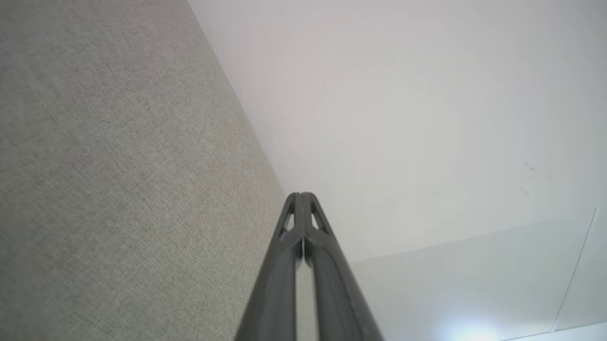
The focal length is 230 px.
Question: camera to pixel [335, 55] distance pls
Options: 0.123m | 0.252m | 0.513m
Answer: 0.513m

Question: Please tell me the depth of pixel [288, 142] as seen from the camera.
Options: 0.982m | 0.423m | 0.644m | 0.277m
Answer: 0.644m

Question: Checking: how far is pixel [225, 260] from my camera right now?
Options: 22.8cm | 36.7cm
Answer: 22.8cm

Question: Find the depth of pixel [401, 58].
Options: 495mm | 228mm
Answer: 495mm

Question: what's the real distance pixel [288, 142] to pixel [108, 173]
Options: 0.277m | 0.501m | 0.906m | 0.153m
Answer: 0.501m

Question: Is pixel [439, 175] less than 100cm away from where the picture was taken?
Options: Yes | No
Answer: Yes

